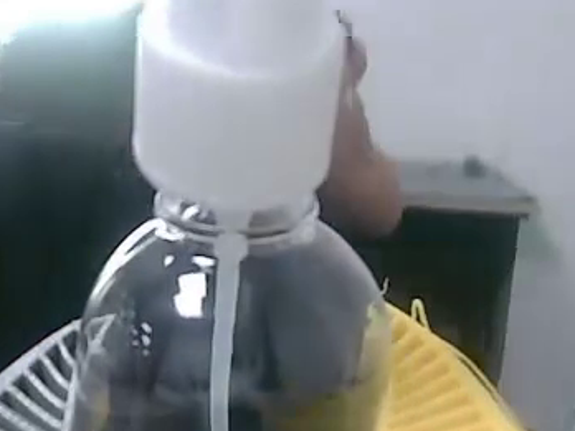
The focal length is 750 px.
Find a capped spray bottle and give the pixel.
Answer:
(232, 410)

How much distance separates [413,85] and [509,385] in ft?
2.435

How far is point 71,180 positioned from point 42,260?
75 millimetres

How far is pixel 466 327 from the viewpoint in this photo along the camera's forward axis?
1.715 meters

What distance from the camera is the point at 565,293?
173.5cm

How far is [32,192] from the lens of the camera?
636 millimetres

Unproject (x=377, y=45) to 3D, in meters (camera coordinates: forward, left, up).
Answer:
(1.868, -0.222, 0.422)

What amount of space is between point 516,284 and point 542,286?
5.6 cm

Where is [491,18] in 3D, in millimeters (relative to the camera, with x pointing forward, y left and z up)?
(1762, -469, 454)

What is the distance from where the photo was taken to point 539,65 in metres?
1.726

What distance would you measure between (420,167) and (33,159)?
1276 mm

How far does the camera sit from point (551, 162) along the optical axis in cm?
173.1

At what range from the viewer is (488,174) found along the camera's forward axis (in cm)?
178.6

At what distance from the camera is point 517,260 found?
1.773m

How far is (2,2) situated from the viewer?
6.490 feet
